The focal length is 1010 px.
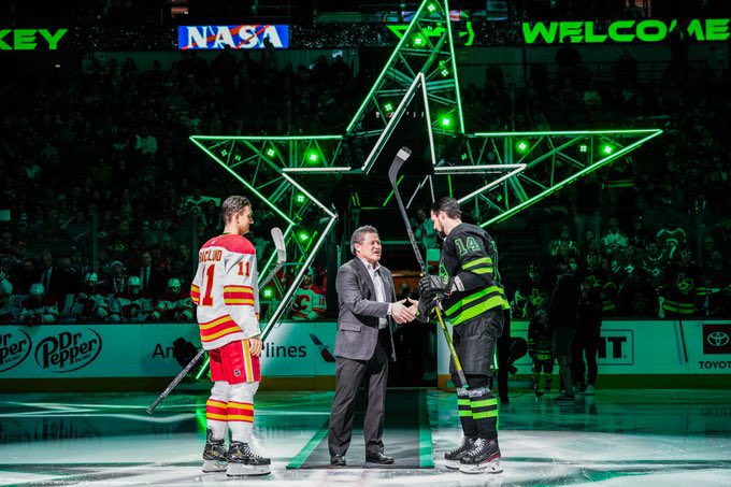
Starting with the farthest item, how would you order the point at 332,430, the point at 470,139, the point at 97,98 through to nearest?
the point at 97,98
the point at 470,139
the point at 332,430

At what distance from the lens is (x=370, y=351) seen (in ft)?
28.2

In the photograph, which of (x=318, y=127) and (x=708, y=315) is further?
(x=318, y=127)

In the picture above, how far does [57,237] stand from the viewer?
18.9 m

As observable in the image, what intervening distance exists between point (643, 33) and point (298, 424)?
20.7m

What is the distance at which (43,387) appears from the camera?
17.5 m

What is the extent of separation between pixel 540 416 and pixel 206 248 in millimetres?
6283

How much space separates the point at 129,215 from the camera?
67.5ft

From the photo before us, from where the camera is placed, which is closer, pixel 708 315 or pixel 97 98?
pixel 708 315

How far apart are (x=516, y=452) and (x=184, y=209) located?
12.7 m

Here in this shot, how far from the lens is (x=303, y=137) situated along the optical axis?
15555 millimetres

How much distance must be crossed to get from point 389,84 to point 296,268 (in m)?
3.58

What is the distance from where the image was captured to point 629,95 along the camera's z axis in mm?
25516

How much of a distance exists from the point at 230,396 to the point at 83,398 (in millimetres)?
9108

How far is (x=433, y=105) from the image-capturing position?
15.7 metres

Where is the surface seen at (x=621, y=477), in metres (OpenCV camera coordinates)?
(2.00, 1.82, 7.84)

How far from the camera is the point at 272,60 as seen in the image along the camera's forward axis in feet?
90.6

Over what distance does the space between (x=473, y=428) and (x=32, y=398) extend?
10.1 meters

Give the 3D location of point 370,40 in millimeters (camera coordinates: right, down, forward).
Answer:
(135, -5682, 28156)

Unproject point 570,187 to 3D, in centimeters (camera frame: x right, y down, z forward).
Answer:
(421, -115, 2072)

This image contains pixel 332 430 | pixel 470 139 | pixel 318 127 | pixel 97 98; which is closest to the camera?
pixel 332 430

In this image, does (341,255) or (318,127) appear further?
(318,127)

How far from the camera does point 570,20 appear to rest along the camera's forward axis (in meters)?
29.2
